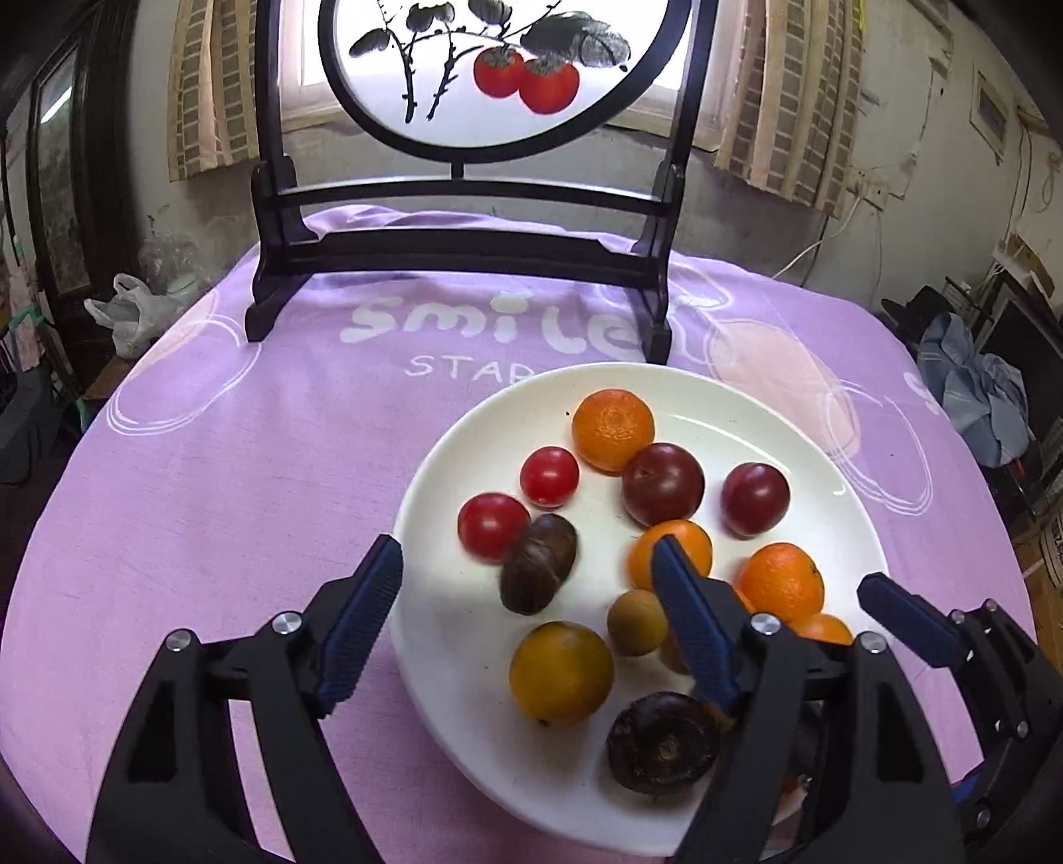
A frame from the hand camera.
**Ranking the white plate and the red cherry tomato at (551, 469) by distance from the camera, which comes out farther?**
red cherry tomato

**I want to know how far the dark brown fruit at (537, 565) is from the camera. [cm] Digits only.**
15.4

**Could you tell me whether the dark brown fruit at (537, 565) would fit into a gap 1 cm wide? Reply YES or NO.**
NO

**Check the length of the dark brown fruit at (537, 565). [cm] Digits only.**
4.4

